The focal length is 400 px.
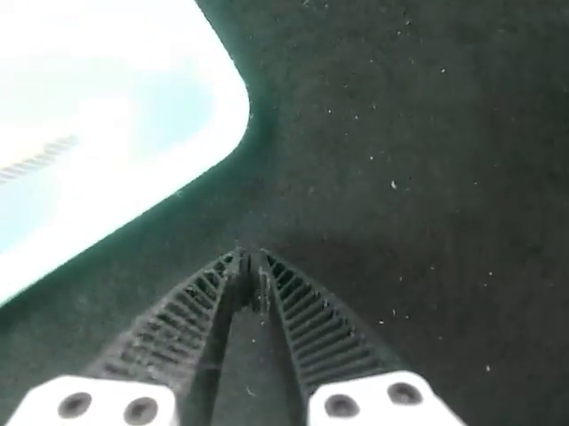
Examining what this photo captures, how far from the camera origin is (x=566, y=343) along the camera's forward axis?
139mm

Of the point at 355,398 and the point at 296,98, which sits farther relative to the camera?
the point at 296,98

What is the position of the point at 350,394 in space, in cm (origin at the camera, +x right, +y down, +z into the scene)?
(1.4, 3.7, 8.0)

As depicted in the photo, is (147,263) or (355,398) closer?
(355,398)

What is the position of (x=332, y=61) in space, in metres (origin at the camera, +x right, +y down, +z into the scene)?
(0.020, -0.054, 0.150)

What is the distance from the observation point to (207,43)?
0.495ft

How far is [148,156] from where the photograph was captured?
0.147 m

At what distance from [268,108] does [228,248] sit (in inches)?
2.10

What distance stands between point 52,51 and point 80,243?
75mm

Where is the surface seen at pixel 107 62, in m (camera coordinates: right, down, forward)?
(-0.065, -0.055, 0.152)

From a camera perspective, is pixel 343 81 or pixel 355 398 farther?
pixel 343 81

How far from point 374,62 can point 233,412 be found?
134 millimetres

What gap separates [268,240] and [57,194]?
0.259 feet

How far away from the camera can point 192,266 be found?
0.145m

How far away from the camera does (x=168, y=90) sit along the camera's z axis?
15.0cm

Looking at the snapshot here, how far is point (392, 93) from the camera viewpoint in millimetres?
148

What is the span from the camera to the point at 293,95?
149 millimetres

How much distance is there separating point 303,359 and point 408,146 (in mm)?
89

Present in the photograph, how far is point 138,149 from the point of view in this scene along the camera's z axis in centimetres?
14.8

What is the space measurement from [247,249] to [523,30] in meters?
0.128

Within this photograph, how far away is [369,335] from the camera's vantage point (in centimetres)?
9.5
